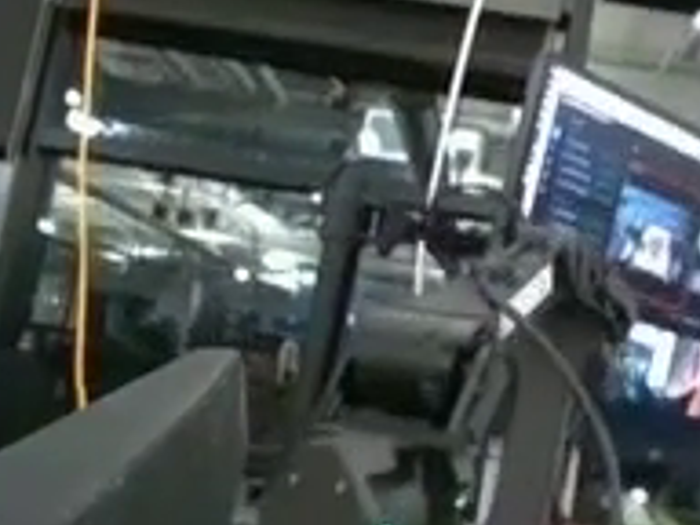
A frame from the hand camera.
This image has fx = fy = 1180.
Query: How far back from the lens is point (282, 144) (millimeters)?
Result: 3528
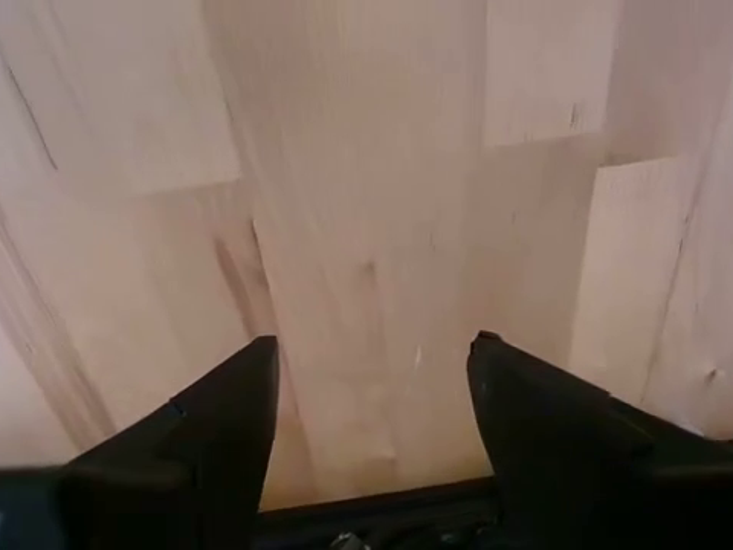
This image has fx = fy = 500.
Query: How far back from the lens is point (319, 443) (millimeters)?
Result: 271
